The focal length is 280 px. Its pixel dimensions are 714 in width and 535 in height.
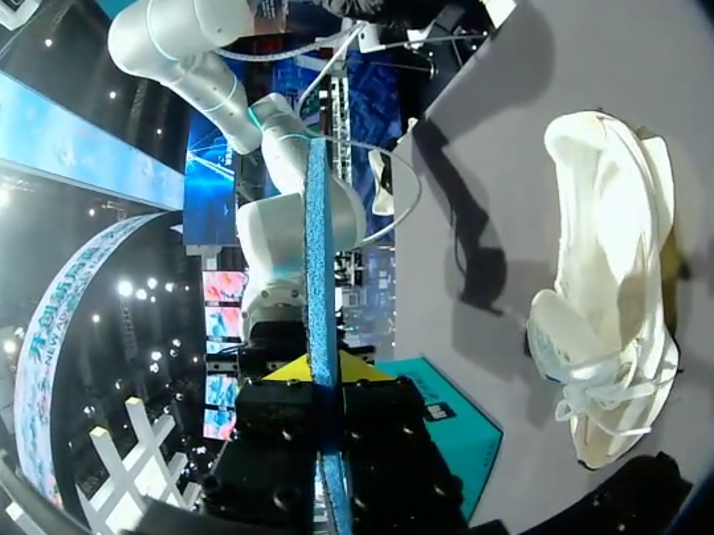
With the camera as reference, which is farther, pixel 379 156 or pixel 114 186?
pixel 114 186

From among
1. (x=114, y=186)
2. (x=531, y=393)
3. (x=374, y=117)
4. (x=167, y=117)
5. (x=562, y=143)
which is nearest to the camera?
(x=562, y=143)

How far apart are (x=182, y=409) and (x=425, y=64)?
758.5 centimetres

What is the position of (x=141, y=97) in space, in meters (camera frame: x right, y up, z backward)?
(-4.146, 3.239, -3.432)

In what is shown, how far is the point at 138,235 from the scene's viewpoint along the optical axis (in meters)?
4.146

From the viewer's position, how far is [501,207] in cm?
36.8

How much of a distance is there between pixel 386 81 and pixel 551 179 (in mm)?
2501

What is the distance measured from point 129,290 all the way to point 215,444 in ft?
14.323

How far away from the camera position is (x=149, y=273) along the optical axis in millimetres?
4492

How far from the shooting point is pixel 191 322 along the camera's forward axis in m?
5.722

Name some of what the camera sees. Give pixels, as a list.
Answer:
- sneaker (611, 318)

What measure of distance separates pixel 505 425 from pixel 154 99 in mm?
6617

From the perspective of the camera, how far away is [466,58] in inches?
55.17

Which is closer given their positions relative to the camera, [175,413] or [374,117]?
[374,117]

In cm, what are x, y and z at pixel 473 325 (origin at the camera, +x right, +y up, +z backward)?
(20.4, -10.3, -45.6)

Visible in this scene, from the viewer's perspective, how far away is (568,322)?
13.2 centimetres

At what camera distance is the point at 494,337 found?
0.391 meters

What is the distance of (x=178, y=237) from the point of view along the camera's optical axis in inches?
212.57
